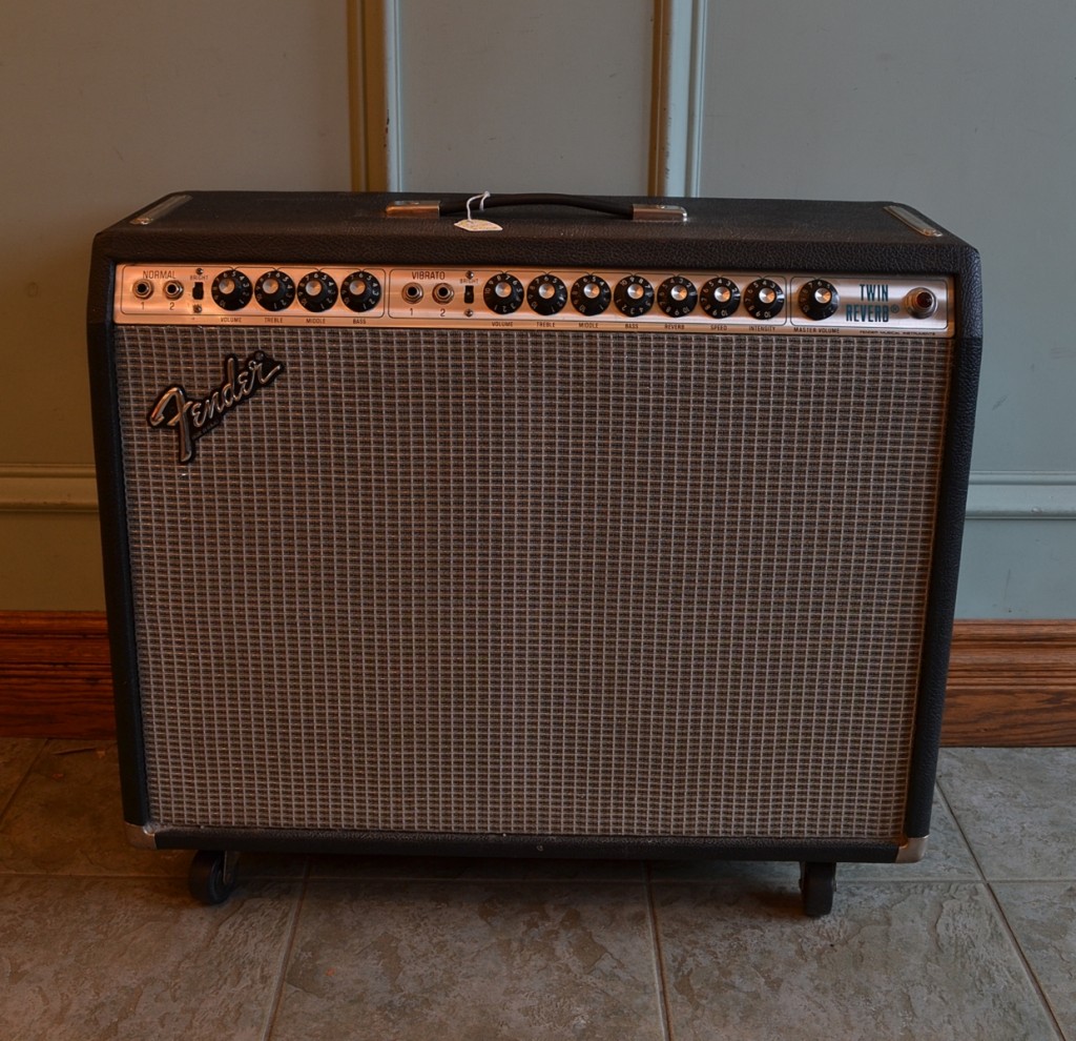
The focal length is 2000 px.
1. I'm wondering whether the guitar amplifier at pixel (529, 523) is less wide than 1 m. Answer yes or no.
Yes
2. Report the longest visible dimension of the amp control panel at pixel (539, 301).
0.62 m
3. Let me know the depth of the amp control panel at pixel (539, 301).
1.49 m
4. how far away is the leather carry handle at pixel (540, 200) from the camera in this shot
1.57 m
